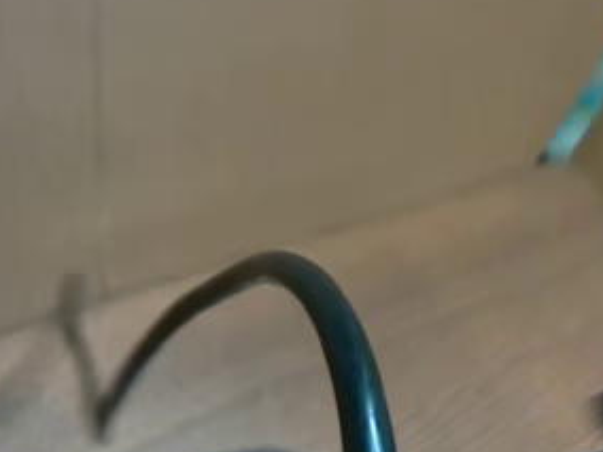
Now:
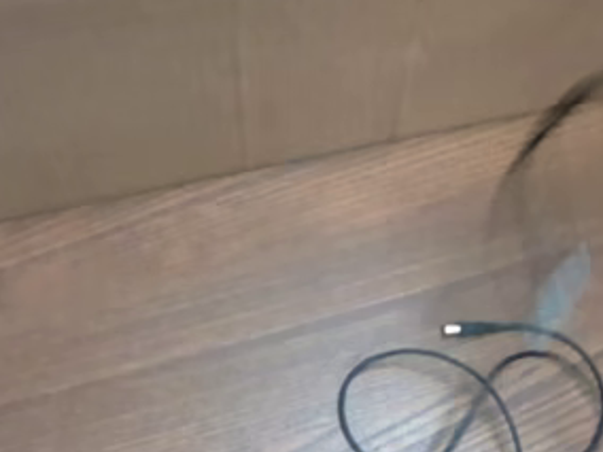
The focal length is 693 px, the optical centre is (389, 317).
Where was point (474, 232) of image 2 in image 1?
[194, 374]
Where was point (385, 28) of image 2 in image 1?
[71, 204]
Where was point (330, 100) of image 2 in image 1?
[28, 272]
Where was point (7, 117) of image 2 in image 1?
out of view
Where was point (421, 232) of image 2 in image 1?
[141, 382]
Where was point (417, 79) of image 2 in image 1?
[115, 243]
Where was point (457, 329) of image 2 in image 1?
out of view
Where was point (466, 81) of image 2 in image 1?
[165, 239]
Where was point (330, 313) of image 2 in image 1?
out of view
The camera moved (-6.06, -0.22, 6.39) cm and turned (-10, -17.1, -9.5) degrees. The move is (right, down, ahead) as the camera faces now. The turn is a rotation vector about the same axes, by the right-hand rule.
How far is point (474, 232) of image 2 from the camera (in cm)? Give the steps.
Match in image 1: (194, 374)
Lens distortion: small
Without the rotation = (194, 374) rotated by (10, 17.1, 9.5) degrees = (408, 238)
Disparity in x = 408 - 474 = -66 px
Pixels from centre = 408 - 389 = 19 px
Depth = (focal length * move right - pixels from centre * move ahead) / disparity = (693 * (-6.06) - 19 * 6.39) / (-66) = (-4199.58 - 121.41) / (-66) = -4320.99 / (-66) = 65.5 cm
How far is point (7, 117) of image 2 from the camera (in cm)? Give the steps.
Match in image 1: out of view, so can't triangulate
Depth ≈ 50.4 cm
